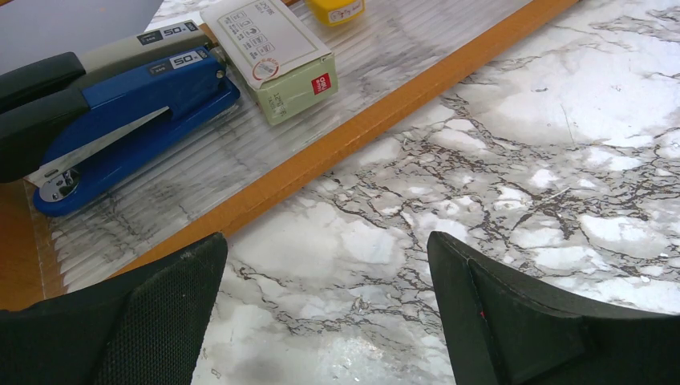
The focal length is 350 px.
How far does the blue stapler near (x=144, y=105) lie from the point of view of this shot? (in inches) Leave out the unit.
9

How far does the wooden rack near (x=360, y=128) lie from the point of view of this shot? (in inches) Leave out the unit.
9

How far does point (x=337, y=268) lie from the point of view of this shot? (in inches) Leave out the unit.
8

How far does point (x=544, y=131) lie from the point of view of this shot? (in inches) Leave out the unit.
9

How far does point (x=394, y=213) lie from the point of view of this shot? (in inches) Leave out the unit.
8

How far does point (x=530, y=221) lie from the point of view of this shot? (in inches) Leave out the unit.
8

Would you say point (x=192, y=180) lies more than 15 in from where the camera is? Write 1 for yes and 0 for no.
0

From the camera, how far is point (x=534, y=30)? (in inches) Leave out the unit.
10

